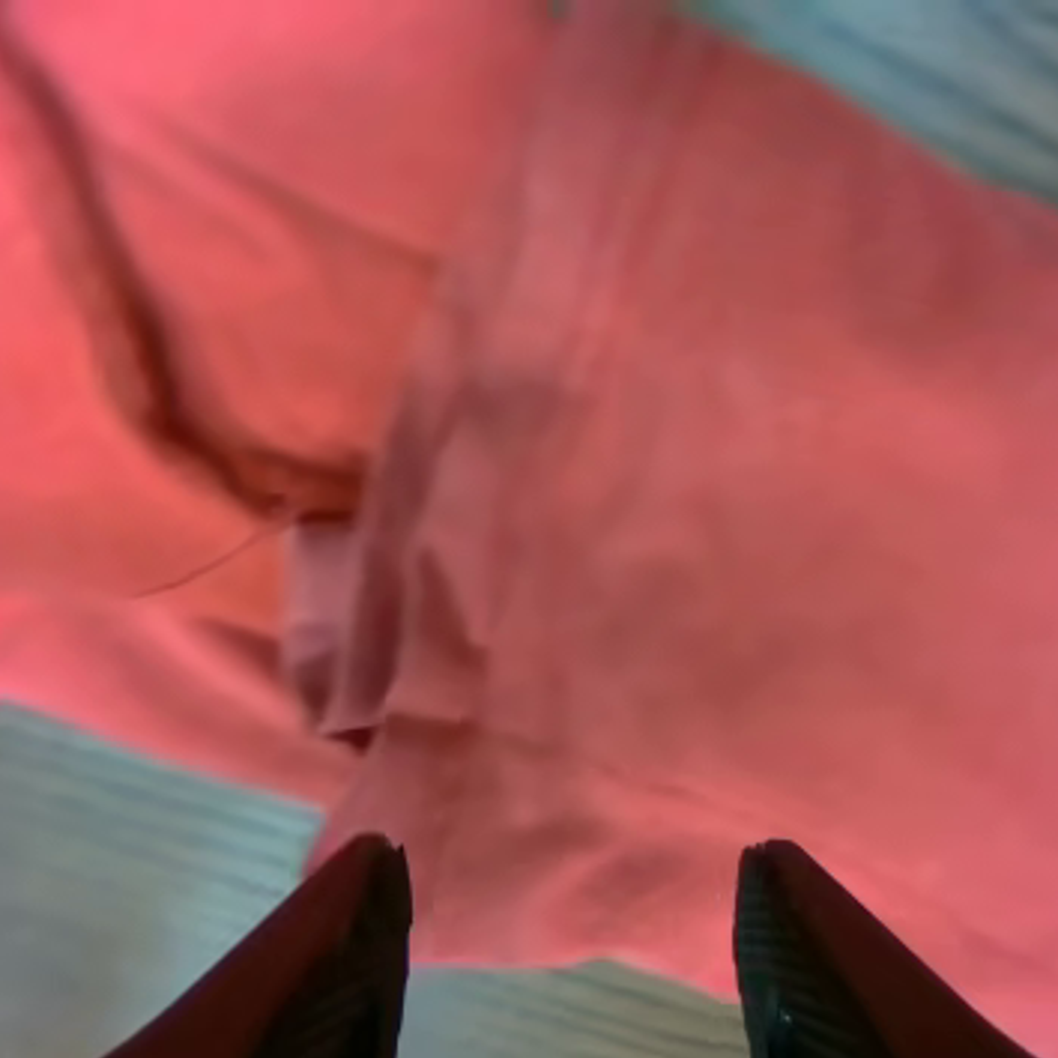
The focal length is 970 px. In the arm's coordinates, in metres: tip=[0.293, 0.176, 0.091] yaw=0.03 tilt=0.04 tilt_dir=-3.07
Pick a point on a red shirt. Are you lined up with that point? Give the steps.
Red shirt: at (966, 539)
Going straight down, the gripper lands at: (589, 516)
Gap right in the image: about 0.069 m
Gap up in the image: about -0.004 m
Image right, in the arm's axes = (cos(yaw), sin(yaw)) = (cos(0.03), sin(0.03)) = (1.000, 0.030)
Image up, in the arm's axes = (-sin(yaw), cos(yaw)) = (-0.030, 1.000)
Move = gap right * image right + gap up * image up = 0.069 * (1.000, 0.030) + (-0.004) * (-0.030, 1.000) = (0.069, -0.002) m
Target = tip + move = (0.293, 0.176) + (0.069, -0.002) = (0.362, 0.174) m
Length of the move = sqrt(0.069^2 + (-0.002)^2) = 0.069 m
Lined up (within 0.02 m)? 0.069 >= 0.02, so no
